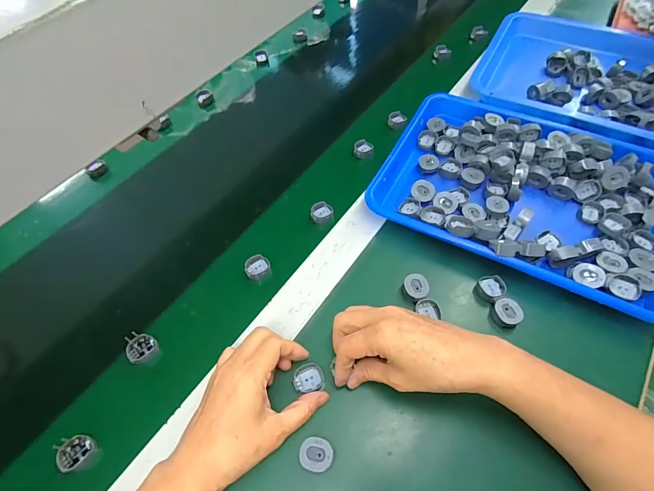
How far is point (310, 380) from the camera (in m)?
0.345
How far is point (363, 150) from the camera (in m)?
0.527
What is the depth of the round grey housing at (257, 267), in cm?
43.8
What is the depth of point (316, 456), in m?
0.306
